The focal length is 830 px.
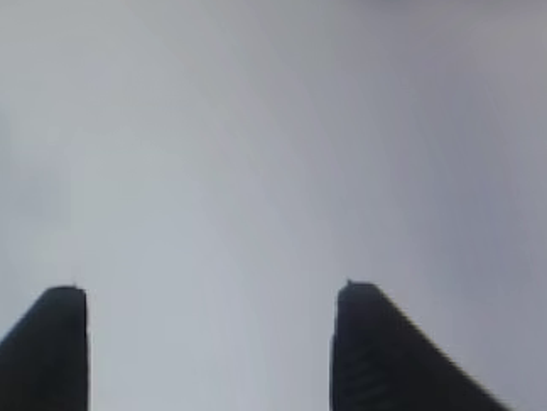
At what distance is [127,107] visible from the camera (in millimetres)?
316

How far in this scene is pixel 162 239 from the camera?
1.044 feet

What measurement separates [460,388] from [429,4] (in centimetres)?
23.9

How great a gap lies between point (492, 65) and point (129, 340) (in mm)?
170

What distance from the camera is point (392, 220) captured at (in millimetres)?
315

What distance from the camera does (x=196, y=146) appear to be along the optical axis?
1.037ft

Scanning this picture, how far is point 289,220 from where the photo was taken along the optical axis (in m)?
0.316

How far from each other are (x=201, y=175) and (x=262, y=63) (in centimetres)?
4.9

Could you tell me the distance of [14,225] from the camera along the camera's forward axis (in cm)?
32.0

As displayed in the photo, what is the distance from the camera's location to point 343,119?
0.313 m

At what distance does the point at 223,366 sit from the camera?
1.048ft

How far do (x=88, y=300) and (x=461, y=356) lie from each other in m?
0.139

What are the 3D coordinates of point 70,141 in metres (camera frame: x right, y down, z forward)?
(-0.079, -0.025, 0.318)

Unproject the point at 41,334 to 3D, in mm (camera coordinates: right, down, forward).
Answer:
(-28, 15, 100)

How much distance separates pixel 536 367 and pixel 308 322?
8.1cm

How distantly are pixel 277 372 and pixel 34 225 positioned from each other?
4.27 inches

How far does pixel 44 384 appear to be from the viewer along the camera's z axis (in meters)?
0.091

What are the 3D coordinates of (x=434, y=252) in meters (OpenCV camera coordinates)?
(0.058, 0.017, 0.315)
